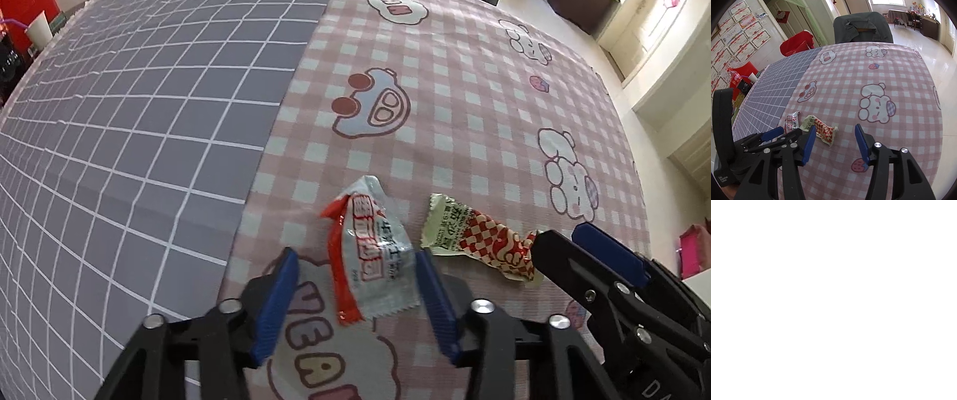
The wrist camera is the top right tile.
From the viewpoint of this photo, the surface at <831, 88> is 20.6 centimetres away.
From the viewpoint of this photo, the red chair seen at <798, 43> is 77.4 centimetres away.
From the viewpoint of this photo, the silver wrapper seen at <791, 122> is 17.4 centimetres away.
